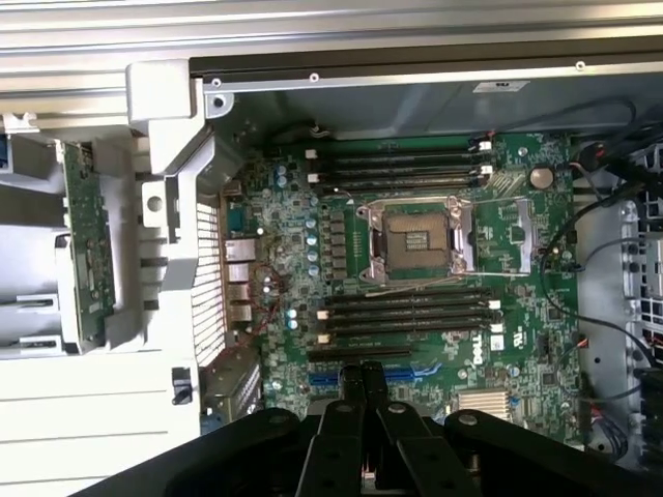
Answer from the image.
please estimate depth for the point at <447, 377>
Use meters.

It's roughly 0.362 m from the lens.

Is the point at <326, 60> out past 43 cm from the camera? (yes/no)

No

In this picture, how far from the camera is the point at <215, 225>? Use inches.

Its depth is about 12.6 in.

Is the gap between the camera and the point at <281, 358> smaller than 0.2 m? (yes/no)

No

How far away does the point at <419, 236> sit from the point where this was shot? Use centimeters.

The point at <419, 236> sits about 35.7 cm away.

